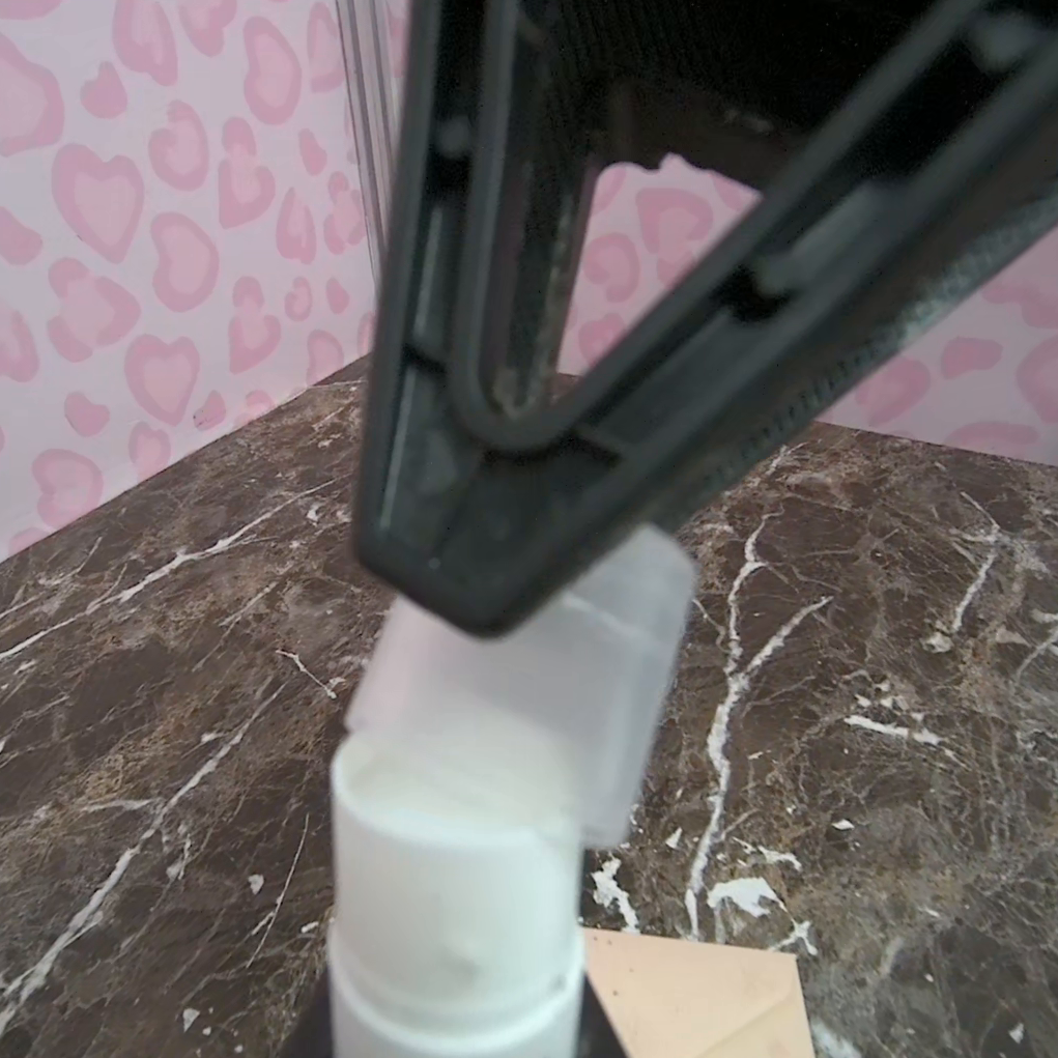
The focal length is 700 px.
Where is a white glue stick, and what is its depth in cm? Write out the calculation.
Position in the image: (492, 969)
Edges: (333, 835), (578, 891)
Span in pixels = sqrt((578 - 333)^2 + (891 - 835)^2) = 251 px
True span ≈ 2.1 cm
Depth = focal length * true span / span in pixels = 700 * 2.1 / 251 = 5.9 cm
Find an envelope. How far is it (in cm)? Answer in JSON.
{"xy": [707, 1011], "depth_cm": 24.1}
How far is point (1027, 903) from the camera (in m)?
0.262
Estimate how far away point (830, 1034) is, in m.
0.236
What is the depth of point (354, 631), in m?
0.414
